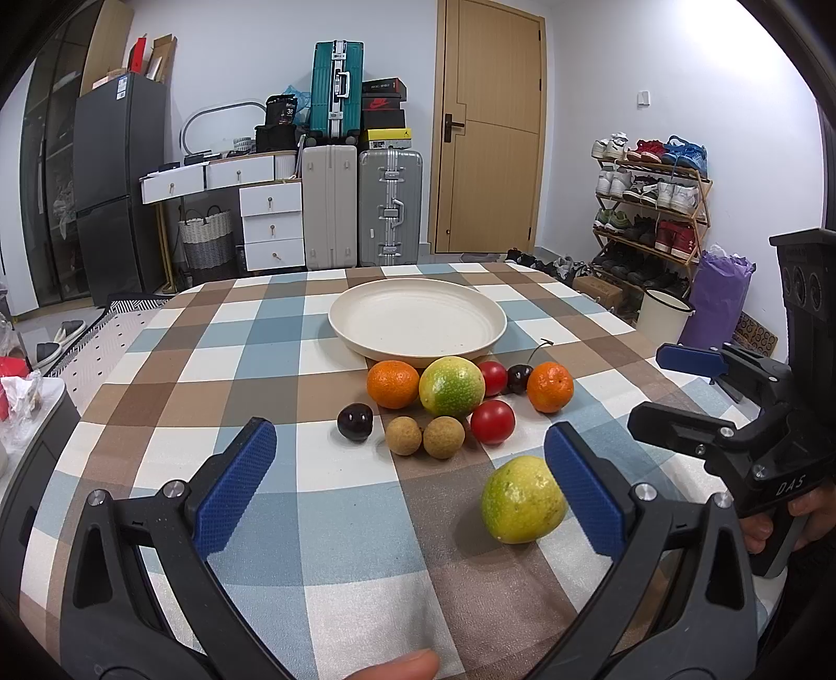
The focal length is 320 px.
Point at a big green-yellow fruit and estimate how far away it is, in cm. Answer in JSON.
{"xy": [523, 503], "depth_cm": 15.2}
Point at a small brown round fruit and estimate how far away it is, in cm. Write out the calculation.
Location: (445, 433)
Edges: (427, 453), (459, 421)
Apparent size = √((459 − 427)² + (453 − 421)²) = 45 px
Actual size ≈ 3.4 cm
Distance from the camera = focal length × actual size / apparent size = 320 × 3.4 / 45 = 24.2 cm
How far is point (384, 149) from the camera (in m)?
1.84
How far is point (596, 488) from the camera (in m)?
0.07
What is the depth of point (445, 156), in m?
2.64
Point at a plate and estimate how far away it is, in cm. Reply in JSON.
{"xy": [416, 322], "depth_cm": 44.7}
